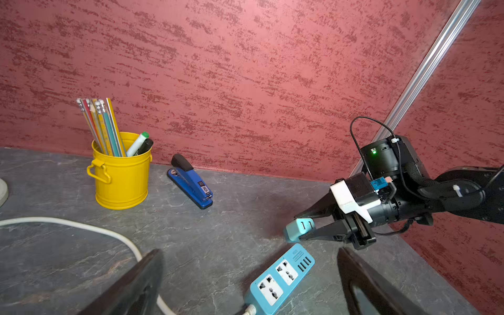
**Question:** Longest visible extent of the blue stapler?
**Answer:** roughly 14.7cm

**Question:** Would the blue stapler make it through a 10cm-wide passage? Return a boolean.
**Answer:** true

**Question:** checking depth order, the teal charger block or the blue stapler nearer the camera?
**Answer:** the teal charger block

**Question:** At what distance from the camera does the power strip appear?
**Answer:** roughly 29.3cm

